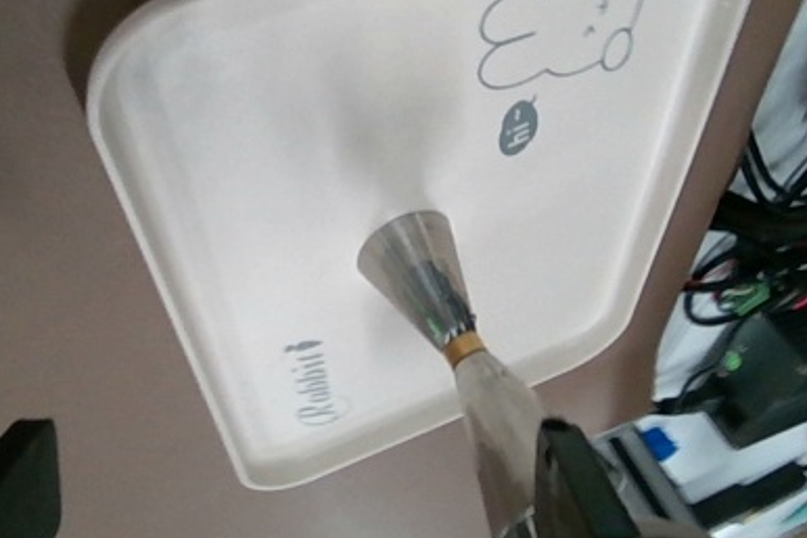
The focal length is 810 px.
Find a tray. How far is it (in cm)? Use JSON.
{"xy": [237, 111], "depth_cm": 23.9}
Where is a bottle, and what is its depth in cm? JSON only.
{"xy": [452, 333], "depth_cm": 28.7}
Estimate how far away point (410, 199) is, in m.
0.304
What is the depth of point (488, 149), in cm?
30.1
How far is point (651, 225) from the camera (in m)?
0.376
